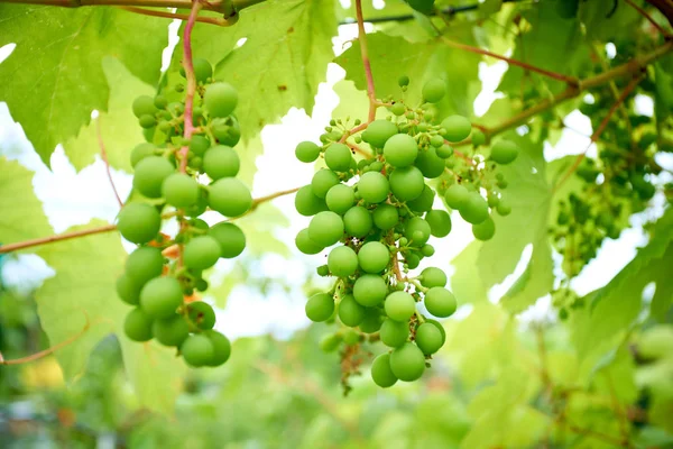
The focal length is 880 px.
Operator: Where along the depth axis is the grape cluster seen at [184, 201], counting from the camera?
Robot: 27.3 cm
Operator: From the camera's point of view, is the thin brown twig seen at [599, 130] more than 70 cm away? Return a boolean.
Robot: false
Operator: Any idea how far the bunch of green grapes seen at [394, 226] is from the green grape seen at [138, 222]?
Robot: 8.9 cm
